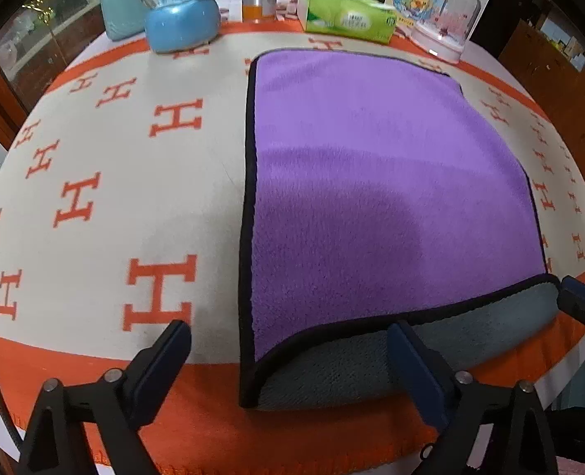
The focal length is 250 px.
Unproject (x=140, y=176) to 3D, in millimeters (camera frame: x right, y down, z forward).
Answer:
(-111, -47, 159)

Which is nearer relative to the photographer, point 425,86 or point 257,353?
point 257,353

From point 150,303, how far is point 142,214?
0.060 meters

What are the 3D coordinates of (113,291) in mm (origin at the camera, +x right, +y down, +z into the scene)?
(-111, 32, 126)

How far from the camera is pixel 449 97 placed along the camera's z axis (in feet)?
0.767

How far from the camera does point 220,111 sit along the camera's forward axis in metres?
0.190

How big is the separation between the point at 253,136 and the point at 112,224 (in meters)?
0.118

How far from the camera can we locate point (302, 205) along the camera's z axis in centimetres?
15.3

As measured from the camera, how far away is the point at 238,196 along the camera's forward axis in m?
0.158

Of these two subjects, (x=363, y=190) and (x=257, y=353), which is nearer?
(x=257, y=353)

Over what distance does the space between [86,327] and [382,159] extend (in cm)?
23.8

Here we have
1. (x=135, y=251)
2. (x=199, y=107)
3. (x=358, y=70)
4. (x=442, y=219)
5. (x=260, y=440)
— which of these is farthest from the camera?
(x=358, y=70)

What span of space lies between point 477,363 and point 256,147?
21.3 centimetres

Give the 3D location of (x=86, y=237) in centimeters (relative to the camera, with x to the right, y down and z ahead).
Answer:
(-14.7, -0.2, 13.7)

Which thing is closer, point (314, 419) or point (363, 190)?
point (314, 419)

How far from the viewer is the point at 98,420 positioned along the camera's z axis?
4.0 cm

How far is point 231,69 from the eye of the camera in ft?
0.717

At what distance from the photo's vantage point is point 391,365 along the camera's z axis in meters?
0.109

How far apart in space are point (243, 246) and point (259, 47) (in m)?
0.261

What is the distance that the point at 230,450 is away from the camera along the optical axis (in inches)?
3.87

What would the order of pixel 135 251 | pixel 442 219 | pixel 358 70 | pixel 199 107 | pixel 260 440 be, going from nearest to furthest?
pixel 260 440 < pixel 135 251 < pixel 442 219 < pixel 199 107 < pixel 358 70

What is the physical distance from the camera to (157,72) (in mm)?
217

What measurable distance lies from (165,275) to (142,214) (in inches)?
1.89
